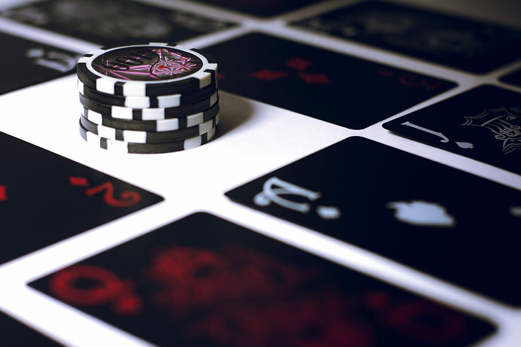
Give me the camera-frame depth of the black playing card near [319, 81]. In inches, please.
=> 15 in
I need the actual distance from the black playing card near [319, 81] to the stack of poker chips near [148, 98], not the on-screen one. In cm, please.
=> 9 cm
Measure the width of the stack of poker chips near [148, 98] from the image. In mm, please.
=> 38 mm
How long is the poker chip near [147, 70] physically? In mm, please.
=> 38 mm
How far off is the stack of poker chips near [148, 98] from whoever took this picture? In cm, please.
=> 30 cm
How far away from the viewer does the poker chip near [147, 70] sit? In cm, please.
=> 31 cm
